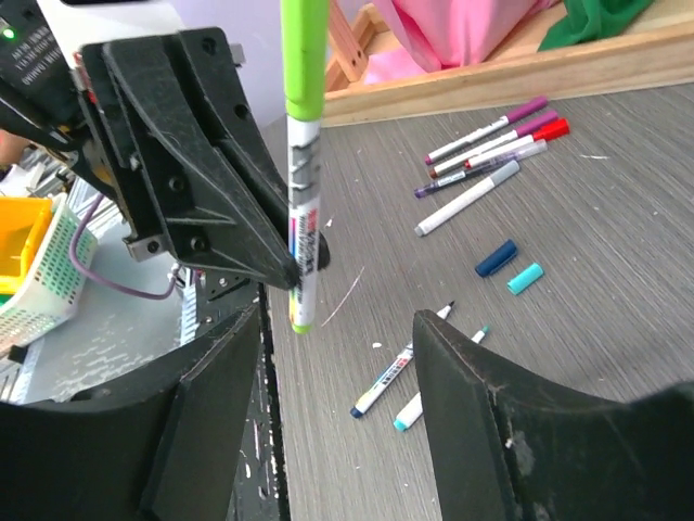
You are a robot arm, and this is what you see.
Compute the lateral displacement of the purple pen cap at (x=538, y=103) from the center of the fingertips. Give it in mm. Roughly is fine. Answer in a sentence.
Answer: It's 215 mm right.
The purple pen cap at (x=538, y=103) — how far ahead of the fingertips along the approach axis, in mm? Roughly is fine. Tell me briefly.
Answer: 345 mm along the approach axis.
